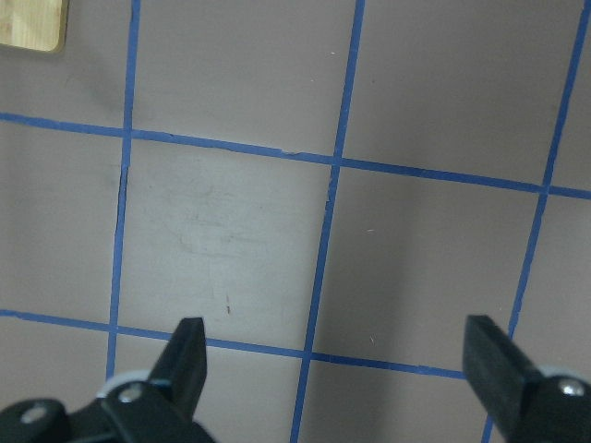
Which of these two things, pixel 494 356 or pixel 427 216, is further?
pixel 427 216

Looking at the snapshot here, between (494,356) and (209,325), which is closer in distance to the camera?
(494,356)

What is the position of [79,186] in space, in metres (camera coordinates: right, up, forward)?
(-0.250, 0.042, 0.490)

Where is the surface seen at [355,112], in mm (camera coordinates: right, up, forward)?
(65, 124, 479)

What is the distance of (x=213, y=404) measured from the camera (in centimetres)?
52.0

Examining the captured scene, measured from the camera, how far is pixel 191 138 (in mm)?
484

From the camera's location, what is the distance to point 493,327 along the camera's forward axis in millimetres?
123

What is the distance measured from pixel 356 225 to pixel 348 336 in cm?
13.3

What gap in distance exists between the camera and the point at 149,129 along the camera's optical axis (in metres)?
0.483

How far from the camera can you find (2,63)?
0.475 meters

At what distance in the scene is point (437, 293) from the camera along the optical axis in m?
0.501

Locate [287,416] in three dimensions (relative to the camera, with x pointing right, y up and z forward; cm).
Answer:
(-1.2, -23.5, 52.0)

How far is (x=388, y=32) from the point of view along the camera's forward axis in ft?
1.540

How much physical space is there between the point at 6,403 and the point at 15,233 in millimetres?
213

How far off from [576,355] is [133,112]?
58.9 cm

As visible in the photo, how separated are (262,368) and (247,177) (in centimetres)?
22.9

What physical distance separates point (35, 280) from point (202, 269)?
7.81 inches

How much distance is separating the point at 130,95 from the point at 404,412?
1.605 feet

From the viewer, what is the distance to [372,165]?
48.5 cm

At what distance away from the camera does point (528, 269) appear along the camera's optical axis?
1.631 feet
